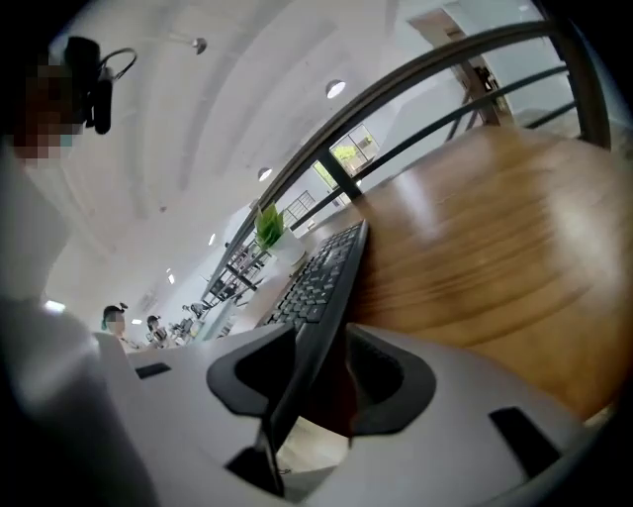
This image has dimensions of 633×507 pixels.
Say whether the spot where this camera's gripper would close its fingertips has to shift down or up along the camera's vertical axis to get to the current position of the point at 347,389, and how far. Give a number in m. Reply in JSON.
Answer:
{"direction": "down", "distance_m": 0.089}

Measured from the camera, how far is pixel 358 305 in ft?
0.601

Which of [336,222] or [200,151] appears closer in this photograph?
[336,222]

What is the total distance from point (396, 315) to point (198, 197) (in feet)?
17.212

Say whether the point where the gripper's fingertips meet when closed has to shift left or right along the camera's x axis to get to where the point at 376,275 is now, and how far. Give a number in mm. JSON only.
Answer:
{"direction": "right", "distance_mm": 84}

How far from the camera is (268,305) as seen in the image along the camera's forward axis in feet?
1.314

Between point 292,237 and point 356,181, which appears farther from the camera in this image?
point 356,181

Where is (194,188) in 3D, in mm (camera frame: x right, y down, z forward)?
(-3581, -1774, 3300)

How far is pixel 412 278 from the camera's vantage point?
0.153 meters

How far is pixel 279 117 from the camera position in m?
3.511

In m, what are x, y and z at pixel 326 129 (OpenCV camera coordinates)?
(0.021, -0.438, 0.449)

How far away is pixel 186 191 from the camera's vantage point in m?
3.098

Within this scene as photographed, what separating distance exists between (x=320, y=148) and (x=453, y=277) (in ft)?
1.919

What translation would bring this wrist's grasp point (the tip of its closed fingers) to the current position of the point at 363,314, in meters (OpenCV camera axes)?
(0.058, 0.023, 0.061)

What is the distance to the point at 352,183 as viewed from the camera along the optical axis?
560 mm

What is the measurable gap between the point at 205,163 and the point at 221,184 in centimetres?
107.7

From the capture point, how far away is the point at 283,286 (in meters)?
0.420

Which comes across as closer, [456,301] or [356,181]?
[456,301]

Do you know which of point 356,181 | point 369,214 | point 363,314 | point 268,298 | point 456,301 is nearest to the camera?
point 456,301

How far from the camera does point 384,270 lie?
0.195 m

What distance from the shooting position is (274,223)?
0.449 metres

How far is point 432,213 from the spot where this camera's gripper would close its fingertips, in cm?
23.2

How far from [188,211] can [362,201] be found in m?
4.931

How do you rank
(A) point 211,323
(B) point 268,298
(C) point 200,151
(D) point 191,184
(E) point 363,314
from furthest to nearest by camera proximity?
(D) point 191,184 > (C) point 200,151 > (A) point 211,323 > (B) point 268,298 > (E) point 363,314

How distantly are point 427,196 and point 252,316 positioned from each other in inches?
21.70

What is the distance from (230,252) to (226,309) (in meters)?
0.471

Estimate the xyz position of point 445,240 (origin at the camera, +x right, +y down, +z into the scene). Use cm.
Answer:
(15.2, -1.4, 15.1)
